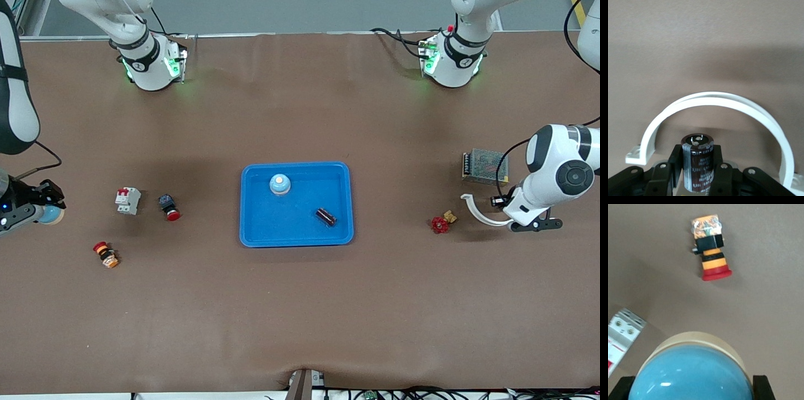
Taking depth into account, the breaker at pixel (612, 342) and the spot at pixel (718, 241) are 169 millimeters apart.
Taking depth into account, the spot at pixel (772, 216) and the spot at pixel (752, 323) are 142 millimeters apart.
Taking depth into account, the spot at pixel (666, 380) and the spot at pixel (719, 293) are 265 millimeters apart.
